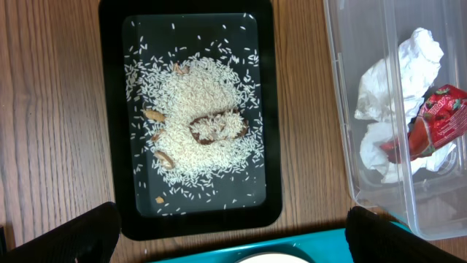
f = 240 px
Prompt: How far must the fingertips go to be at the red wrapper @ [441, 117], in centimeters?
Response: 34.6 centimeters

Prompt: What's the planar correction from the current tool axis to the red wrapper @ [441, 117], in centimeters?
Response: 26.9 centimeters right, then 4.5 centimeters down

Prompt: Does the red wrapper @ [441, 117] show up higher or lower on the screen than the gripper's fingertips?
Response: higher

